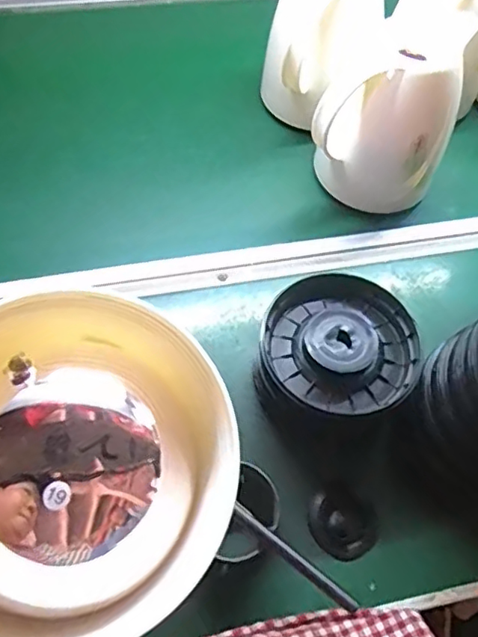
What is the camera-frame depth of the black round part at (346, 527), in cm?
51.4
